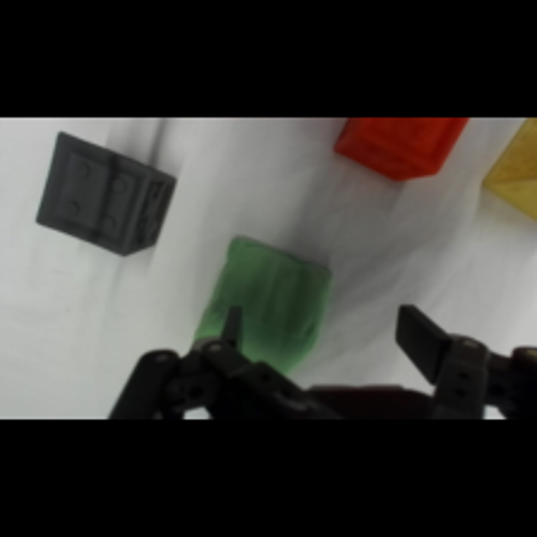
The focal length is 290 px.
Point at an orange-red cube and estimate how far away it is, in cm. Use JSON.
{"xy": [396, 142], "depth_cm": 16.6}
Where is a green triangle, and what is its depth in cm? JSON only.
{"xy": [269, 300], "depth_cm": 19.7}
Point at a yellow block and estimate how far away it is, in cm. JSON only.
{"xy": [519, 180], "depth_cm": 19.0}
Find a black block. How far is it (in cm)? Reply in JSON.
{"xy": [101, 195], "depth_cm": 17.2}
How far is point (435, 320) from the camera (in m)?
0.242
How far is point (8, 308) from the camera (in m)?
0.234
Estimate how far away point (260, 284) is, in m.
0.200
